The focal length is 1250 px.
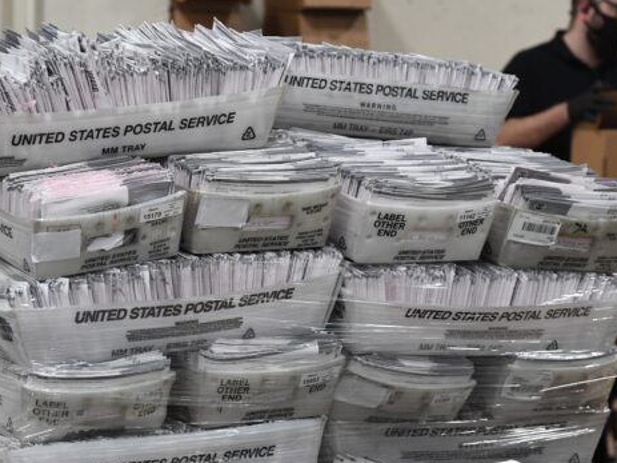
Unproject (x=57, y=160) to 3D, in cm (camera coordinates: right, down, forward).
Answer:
(-41, -11, 202)

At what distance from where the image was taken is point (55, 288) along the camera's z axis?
192cm

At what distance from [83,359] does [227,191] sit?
1.21ft

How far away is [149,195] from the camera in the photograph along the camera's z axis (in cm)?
200

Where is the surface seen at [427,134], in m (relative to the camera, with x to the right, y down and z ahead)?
(0.24, -0.20, 2.58)

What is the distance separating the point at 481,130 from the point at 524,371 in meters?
0.53

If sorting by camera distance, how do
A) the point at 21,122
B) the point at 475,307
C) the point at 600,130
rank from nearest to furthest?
the point at 21,122
the point at 475,307
the point at 600,130

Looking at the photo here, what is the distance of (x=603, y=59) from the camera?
5197 millimetres

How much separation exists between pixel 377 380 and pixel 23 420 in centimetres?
64

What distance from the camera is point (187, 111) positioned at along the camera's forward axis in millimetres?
2111

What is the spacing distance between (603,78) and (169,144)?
345 cm

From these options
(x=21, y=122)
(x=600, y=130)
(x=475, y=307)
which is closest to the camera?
(x=21, y=122)

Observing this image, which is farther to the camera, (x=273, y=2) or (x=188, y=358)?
(x=273, y=2)

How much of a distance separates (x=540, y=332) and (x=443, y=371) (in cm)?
22

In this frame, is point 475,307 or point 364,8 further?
point 364,8

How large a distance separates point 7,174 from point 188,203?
0.30 m

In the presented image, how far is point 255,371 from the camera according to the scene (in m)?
2.07

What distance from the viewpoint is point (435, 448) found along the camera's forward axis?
2.37 metres

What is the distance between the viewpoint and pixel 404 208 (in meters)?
2.22

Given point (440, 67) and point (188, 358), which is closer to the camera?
point (188, 358)

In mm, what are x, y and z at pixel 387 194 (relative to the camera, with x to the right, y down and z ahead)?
(138, -66, 2214)

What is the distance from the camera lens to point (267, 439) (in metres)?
2.13

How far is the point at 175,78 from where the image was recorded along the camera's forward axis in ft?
6.86
